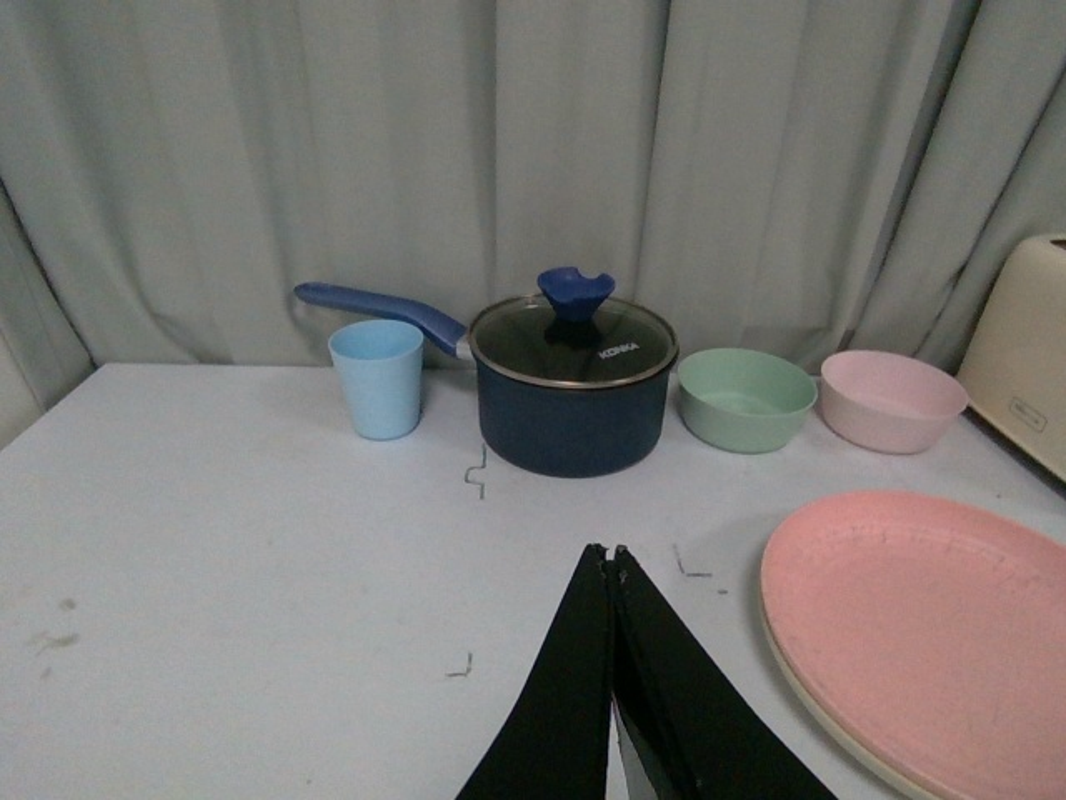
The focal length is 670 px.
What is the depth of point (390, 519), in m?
0.488
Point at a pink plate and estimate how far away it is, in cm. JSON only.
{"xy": [916, 607], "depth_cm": 40.3}
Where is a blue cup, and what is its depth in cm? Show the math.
Position in the image: (390, 340)
Edges: (375, 320), (375, 439)
Size in the image = 439 - 320 = 119 px
Actual size ≈ 10.1 cm
Depth = focal length · actual size / size in the image = 670 · 10.1 / 119 = 56.9 cm
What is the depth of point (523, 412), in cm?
49.8
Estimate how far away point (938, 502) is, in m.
0.453
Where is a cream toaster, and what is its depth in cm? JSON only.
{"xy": [1011, 374], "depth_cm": 56.7}
